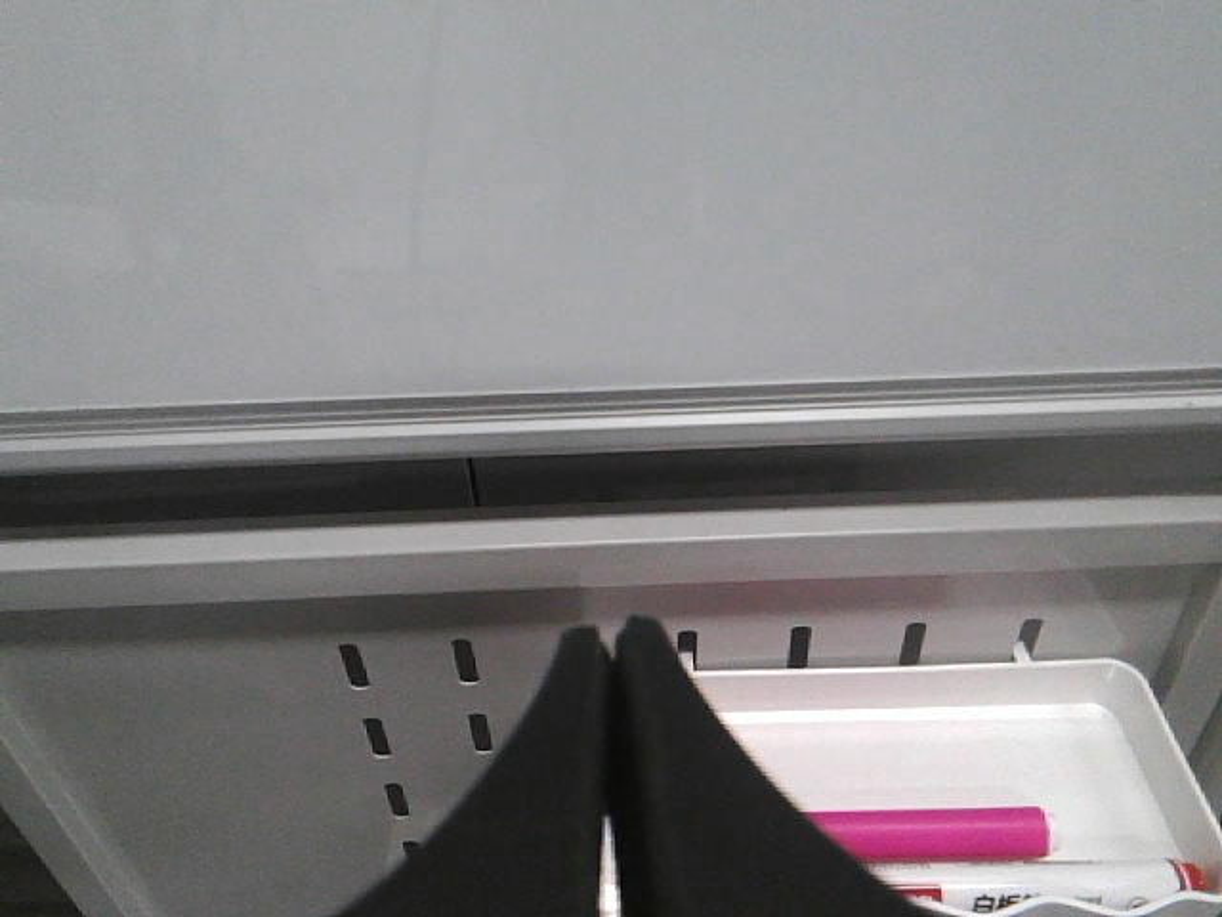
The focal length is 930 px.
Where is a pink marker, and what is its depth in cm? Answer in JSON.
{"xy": [927, 835], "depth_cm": 30.0}
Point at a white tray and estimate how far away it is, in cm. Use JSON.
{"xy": [1127, 717], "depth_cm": 33.1}
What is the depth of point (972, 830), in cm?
30.0
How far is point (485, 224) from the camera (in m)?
0.25
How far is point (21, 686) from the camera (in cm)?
34.1
